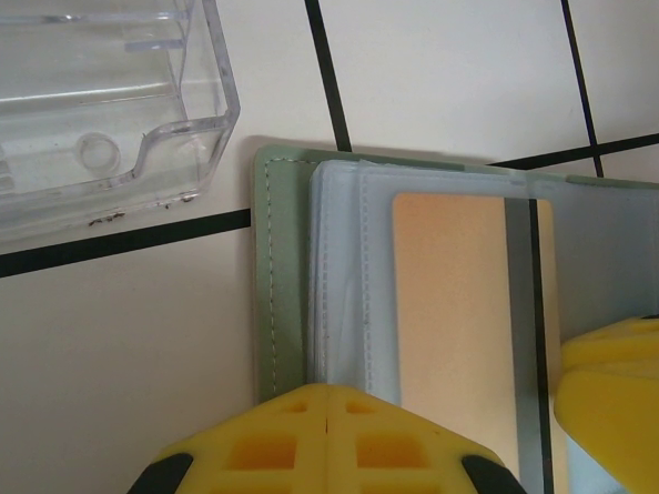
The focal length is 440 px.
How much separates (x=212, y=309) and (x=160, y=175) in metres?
0.029

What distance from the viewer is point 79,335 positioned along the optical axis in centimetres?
8.0

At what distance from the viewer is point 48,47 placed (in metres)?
0.081

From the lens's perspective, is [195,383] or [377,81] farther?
[377,81]

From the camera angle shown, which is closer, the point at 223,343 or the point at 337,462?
the point at 337,462

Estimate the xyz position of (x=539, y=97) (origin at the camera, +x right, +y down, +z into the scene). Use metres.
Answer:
(0.068, -0.048, 0.142)

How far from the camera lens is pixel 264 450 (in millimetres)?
73

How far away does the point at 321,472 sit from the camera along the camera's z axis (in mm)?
60

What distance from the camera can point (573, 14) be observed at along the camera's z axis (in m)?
0.153

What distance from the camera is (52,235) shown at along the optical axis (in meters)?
0.079

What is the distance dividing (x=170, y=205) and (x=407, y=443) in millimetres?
63

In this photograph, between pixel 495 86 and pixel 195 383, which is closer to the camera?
pixel 195 383

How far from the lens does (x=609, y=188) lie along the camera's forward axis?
0.485ft

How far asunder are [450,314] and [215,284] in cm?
5.5

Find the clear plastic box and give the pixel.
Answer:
(91, 102)

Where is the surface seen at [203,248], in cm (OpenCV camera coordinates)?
(-2.6, 0.0, 9.1)

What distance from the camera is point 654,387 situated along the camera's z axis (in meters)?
0.085

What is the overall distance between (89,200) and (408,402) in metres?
0.078
